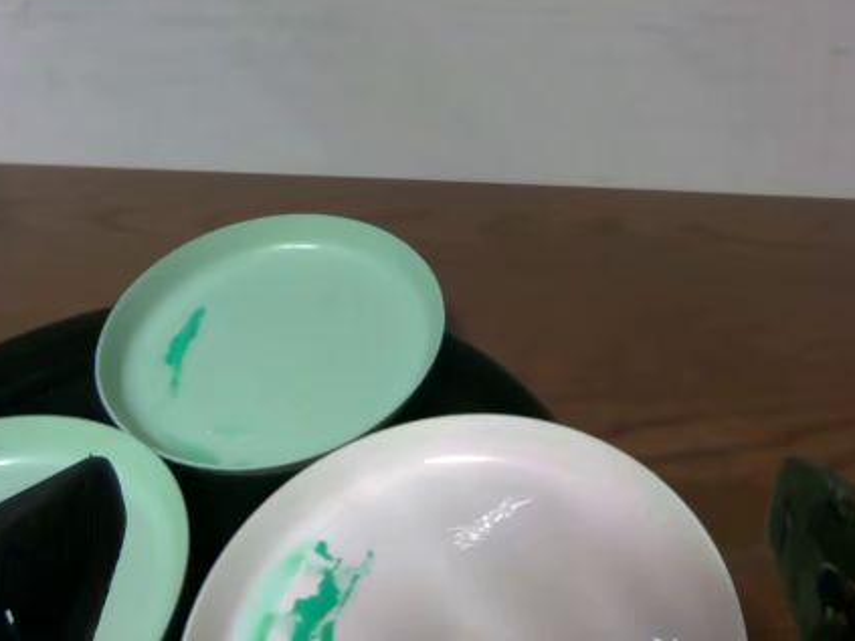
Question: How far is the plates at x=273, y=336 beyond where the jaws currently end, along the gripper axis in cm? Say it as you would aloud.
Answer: twenty-five centimetres

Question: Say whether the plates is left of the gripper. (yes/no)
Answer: yes

